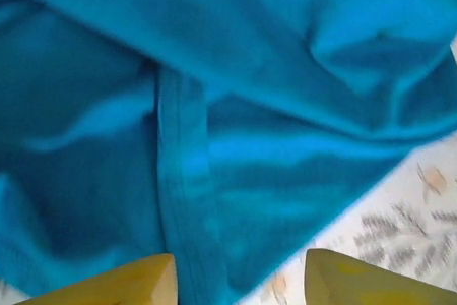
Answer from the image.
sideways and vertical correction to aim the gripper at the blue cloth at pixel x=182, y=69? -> left by 2.3 centimetres, up by 2.3 centimetres
